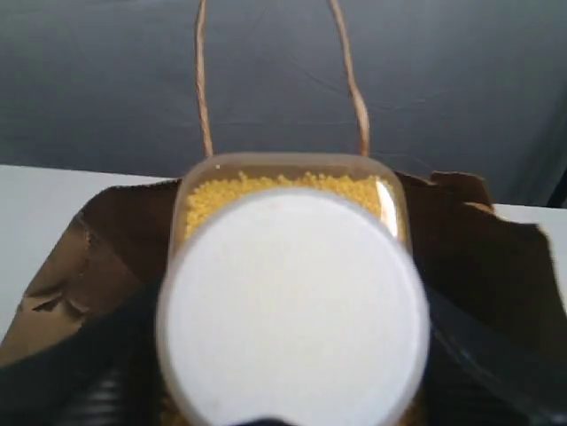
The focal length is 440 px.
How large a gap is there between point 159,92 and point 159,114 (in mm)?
42

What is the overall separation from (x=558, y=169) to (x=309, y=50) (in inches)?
19.42

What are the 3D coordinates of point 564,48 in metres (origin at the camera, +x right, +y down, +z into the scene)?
(0.391, -0.204, 0.610)

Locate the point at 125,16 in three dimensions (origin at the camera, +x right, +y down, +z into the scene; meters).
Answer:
(-0.219, -0.249, 0.614)

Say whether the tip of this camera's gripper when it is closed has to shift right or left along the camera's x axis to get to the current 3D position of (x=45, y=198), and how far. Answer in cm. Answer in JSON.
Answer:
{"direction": "left", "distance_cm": 31.7}

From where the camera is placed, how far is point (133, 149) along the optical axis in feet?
2.58

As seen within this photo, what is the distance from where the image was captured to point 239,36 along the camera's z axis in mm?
619

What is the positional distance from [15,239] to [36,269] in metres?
0.06

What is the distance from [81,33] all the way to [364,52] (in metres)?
0.41

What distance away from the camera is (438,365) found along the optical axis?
68mm

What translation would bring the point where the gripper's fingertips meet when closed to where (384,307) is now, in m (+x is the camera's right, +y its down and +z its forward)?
(0.015, -0.015, -0.048)

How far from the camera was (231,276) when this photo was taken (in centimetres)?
7.5

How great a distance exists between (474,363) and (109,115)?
76.2 centimetres

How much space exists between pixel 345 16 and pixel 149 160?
0.43 m

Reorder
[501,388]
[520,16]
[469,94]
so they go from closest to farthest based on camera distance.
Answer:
[501,388], [520,16], [469,94]

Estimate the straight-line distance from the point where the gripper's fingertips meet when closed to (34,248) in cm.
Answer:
51.1

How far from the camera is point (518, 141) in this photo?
736mm

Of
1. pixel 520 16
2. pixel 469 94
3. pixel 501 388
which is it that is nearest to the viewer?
pixel 501 388

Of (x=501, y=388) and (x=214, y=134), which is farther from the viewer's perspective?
(x=214, y=134)

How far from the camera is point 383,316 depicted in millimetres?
72

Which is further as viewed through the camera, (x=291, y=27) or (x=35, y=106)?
(x=35, y=106)

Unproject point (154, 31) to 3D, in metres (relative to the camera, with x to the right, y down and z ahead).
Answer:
(-0.182, -0.233, 0.626)

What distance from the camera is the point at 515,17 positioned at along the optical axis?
582 millimetres

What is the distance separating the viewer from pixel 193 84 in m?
0.68

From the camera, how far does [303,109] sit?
70.3 cm

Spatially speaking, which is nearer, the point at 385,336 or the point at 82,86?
the point at 385,336

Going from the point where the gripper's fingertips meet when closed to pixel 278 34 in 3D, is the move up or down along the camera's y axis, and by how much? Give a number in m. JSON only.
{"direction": "up", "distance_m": 0.259}
